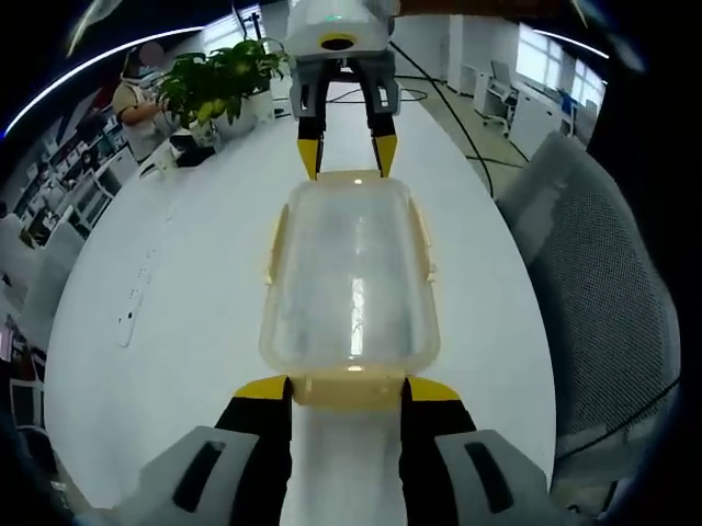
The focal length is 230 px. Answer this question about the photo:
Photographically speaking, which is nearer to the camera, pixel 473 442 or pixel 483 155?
pixel 473 442

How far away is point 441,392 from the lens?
87mm

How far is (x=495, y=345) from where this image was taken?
0.647 ft

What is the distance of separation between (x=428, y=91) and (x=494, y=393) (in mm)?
4803

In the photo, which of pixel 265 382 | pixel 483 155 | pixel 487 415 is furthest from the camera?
pixel 483 155

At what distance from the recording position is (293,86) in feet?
0.52

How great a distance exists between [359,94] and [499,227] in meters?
0.71

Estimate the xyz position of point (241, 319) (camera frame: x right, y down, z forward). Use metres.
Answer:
(-0.117, 0.054, 0.236)

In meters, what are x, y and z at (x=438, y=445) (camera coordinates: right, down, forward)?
(0.028, 0.054, 0.053)

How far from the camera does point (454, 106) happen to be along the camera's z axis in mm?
2678

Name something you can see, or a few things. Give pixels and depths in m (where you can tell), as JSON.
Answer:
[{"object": "grey mesh chair", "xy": [603, 274]}, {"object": "seated person", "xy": [137, 93]}, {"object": "potted plant", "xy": [219, 77]}, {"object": "white table", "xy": [165, 329], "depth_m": 0.232}, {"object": "clear plastic container", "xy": [351, 274]}, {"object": "cable", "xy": [460, 122]}]

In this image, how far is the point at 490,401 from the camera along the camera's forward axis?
0.17 m

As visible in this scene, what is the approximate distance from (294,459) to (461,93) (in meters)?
5.14

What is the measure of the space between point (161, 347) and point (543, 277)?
0.53 meters

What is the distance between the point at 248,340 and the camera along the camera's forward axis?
222mm

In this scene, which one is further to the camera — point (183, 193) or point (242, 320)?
point (183, 193)

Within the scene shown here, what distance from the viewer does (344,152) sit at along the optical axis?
0.41 m

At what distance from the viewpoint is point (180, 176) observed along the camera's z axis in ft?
1.51
